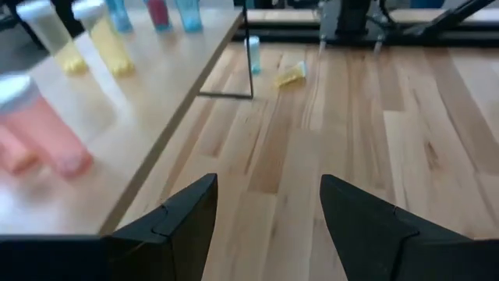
> Please estimate the fingertips' distance from the pink bottle at (30, 118).
A. 96 millimetres B. 141 millimetres C. 208 millimetres
B
